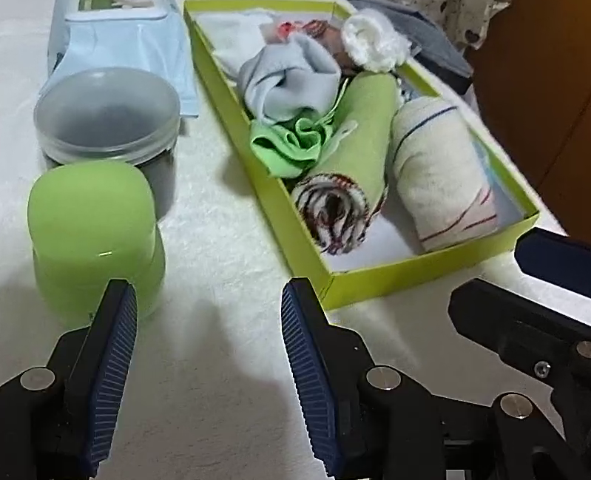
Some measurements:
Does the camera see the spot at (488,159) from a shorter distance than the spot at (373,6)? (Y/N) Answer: Y
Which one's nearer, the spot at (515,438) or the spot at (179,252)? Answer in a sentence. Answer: Checking the spot at (515,438) against the spot at (179,252), the one with less depth is the spot at (515,438).
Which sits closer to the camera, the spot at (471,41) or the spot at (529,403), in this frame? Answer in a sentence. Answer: When the spot at (471,41) and the spot at (529,403) are compared by distance to the camera, the closer is the spot at (529,403).
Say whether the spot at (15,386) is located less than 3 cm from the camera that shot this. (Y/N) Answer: N
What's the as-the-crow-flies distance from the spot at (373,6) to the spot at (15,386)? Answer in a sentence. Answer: Measured point to point, the spot at (373,6) and the spot at (15,386) are 82.0 cm apart.
